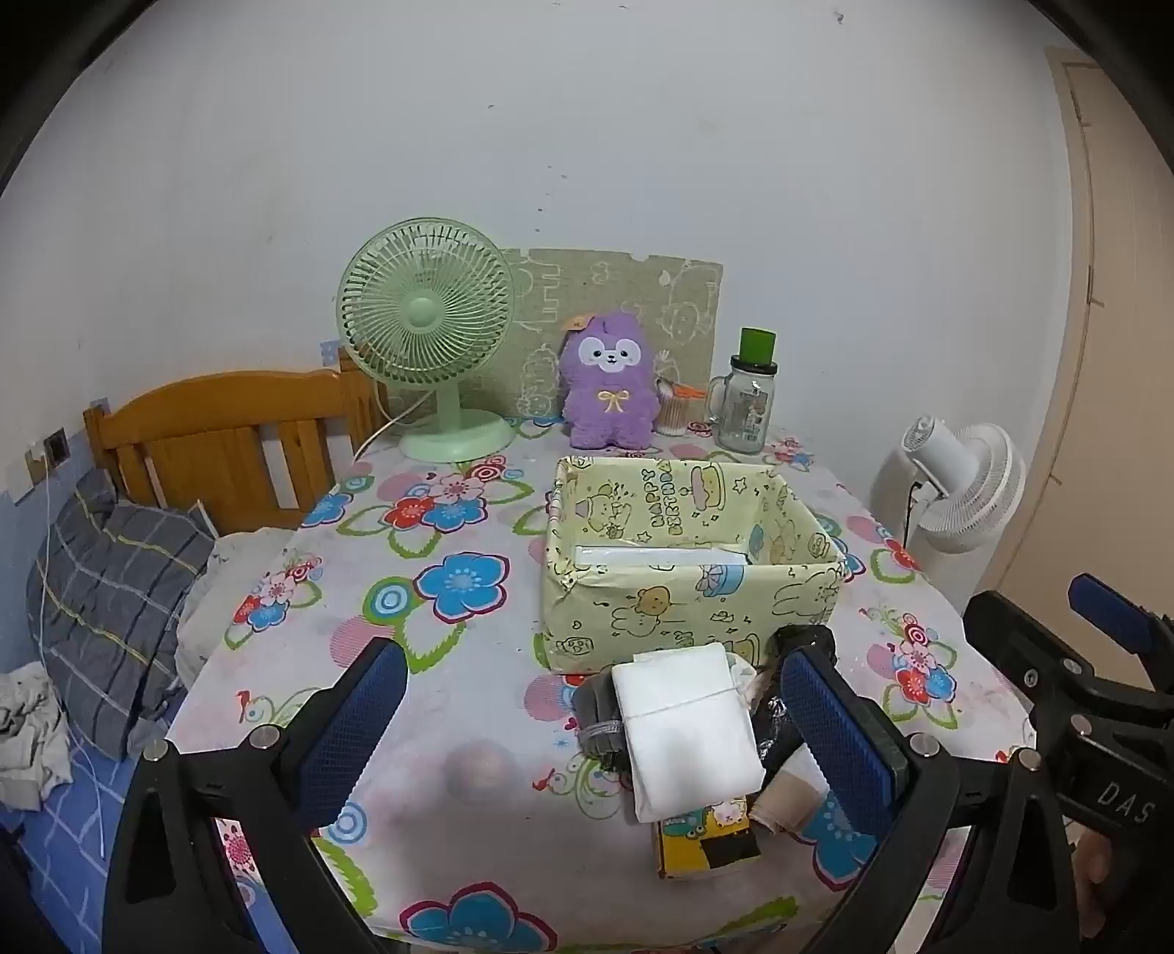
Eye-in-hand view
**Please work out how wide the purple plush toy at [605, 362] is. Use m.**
0.127 m

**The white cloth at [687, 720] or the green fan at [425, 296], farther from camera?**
The green fan

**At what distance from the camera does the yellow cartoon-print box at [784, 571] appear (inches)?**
10.2 in

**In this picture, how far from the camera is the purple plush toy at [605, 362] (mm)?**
631 mm

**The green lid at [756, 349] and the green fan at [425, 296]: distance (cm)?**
45.3 cm

